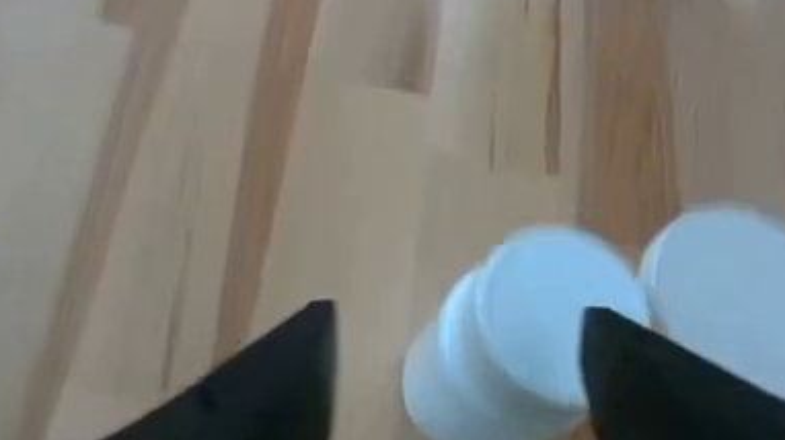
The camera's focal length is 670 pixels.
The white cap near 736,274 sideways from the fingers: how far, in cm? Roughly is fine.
Maybe 6 centimetres to the right.
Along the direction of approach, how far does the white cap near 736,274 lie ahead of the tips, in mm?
The white cap near 736,274 is 34 millimetres ahead.
